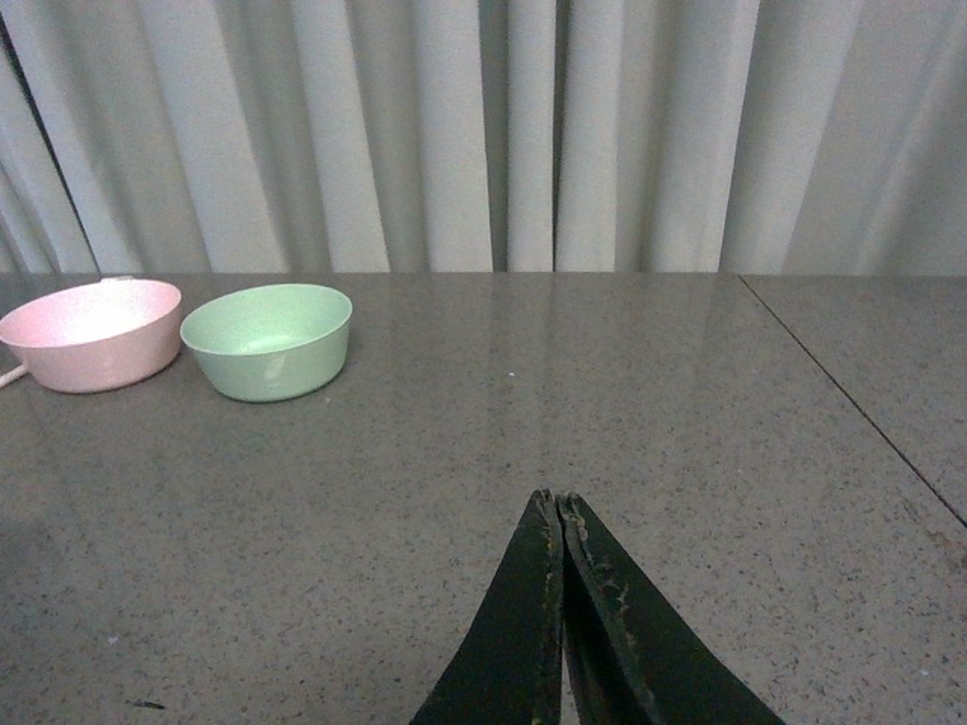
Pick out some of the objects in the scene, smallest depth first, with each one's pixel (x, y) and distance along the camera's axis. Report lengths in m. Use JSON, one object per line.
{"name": "light green bowl", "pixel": [268, 343], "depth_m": 0.486}
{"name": "pink bowl", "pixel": [108, 334], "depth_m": 0.487}
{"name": "white curtain", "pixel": [144, 136], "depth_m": 0.586}

